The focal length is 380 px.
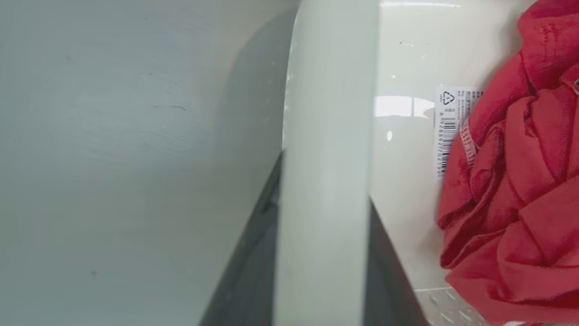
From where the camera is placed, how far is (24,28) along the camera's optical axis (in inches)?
7.64

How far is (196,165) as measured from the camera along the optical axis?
0.218 metres

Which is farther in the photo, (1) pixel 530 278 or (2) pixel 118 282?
(2) pixel 118 282

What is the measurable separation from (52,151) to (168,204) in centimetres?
6.6

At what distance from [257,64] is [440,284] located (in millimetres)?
173

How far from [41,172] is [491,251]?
23.3cm

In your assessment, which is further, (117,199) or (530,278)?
(117,199)

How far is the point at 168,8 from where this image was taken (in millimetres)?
208

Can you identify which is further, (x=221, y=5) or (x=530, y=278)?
(x=221, y=5)

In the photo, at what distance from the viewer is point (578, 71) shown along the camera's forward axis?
0.181 meters

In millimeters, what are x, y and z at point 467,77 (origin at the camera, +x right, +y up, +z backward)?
(108, 51, -216)

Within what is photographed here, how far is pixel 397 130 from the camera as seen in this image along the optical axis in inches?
8.58

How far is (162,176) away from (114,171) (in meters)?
0.025

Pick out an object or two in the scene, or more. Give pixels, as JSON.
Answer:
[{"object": "handle", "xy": [328, 44]}]

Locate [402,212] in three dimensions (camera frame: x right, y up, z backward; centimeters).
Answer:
(6.8, -3.0, -22.2)

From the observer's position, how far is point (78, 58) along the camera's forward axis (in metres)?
0.201

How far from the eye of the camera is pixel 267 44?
0.722 feet

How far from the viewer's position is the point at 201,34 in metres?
0.213
